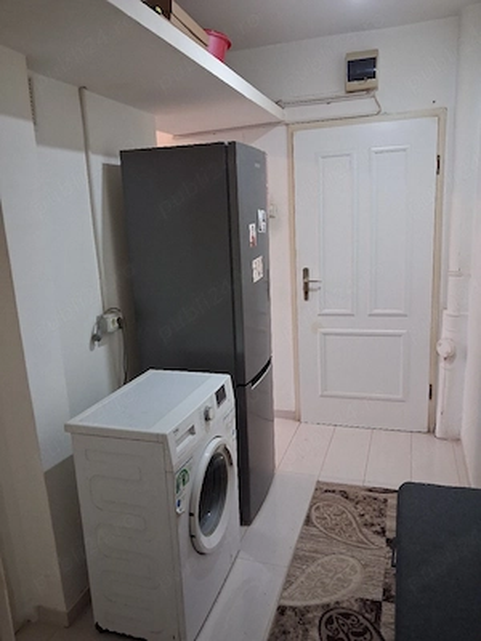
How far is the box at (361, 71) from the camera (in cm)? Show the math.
Endpoints: (361, 51), (361, 91)
Real size: about 24.1 cm
Size in pixels = 91 - 51 = 40 px
Focal length: about 500 px
Distance = focal length * real size / size in pixels = 500 * 24.1 / 40 = 301.2 cm
